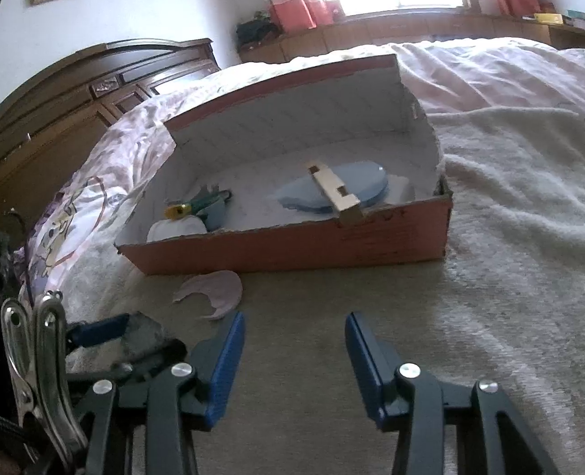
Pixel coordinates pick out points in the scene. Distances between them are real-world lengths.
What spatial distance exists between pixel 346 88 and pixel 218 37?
7.507 ft

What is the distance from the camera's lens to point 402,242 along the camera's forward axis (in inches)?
6.04

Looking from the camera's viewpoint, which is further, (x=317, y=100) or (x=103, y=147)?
(x=103, y=147)

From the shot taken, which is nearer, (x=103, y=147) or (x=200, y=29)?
(x=103, y=147)

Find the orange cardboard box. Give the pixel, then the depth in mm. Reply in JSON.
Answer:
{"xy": [304, 246], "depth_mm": 169}

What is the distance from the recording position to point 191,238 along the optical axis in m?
0.182

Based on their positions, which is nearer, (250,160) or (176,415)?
(176,415)

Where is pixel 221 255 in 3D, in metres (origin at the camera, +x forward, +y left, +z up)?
(0.194, 0.052, -0.013)

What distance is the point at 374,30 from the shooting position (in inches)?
66.71

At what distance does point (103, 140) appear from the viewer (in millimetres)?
622

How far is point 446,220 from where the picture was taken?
137 millimetres

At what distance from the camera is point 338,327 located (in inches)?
6.18

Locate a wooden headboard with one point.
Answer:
(58,111)

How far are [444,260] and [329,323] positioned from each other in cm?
8.5

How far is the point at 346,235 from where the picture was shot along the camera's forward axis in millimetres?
155

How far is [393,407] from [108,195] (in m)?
0.639

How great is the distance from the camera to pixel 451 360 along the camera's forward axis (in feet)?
0.390

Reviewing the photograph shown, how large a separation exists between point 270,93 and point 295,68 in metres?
0.370

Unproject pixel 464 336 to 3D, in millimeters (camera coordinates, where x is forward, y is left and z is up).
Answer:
(123, -96, -54)
